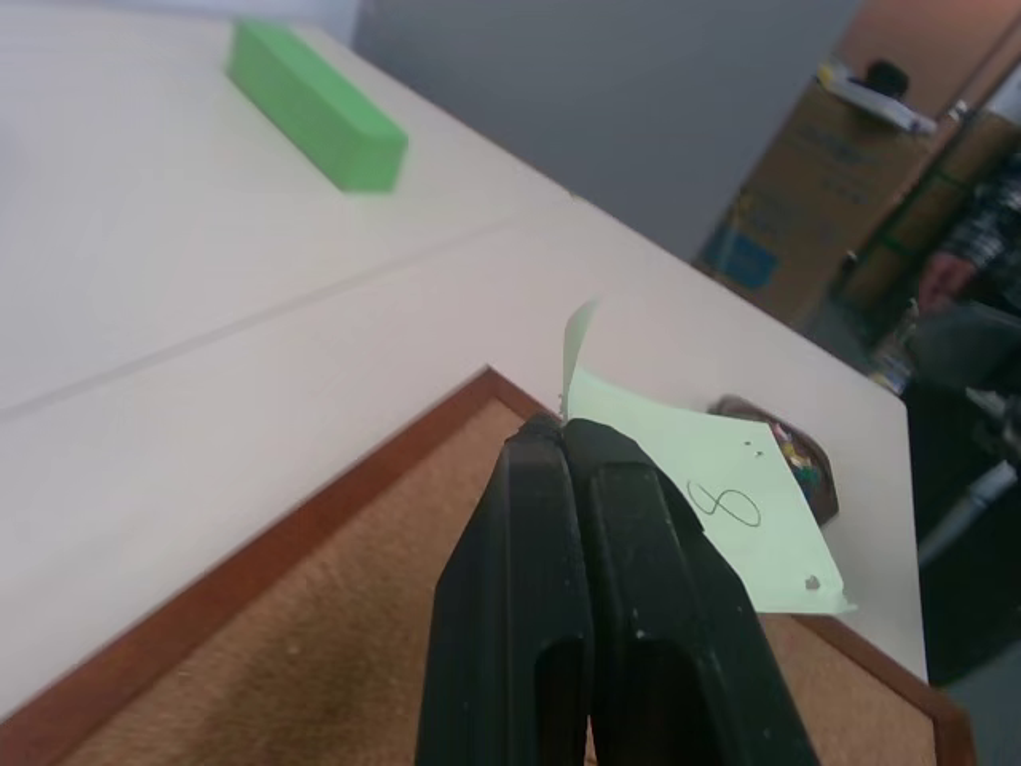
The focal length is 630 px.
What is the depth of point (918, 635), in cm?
33.5
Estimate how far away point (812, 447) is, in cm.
42.1
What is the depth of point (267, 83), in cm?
47.8
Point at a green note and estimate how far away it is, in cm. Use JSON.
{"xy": [348, 139], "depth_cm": 43.4}
